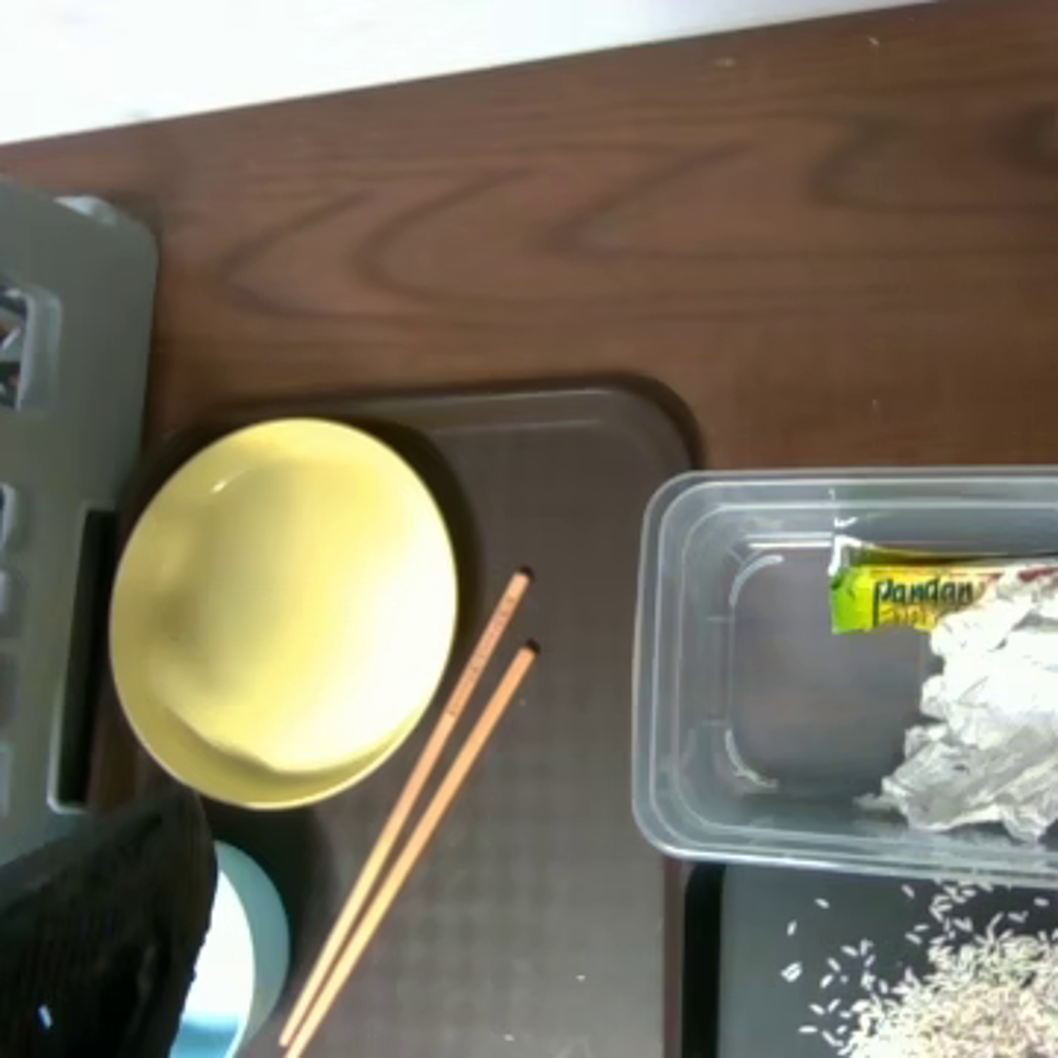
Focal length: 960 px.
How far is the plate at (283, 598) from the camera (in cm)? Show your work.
Real size ≈ 18.7 cm
Edges: (283, 421), (283, 806)
Size in pixels = 806 - 421 = 385 px
Depth = focal length · real size / size in pixels = 960 · 18.7 / 385 = 46.6 cm
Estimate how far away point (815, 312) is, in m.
0.450
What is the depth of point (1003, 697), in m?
0.379
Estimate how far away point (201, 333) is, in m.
0.521
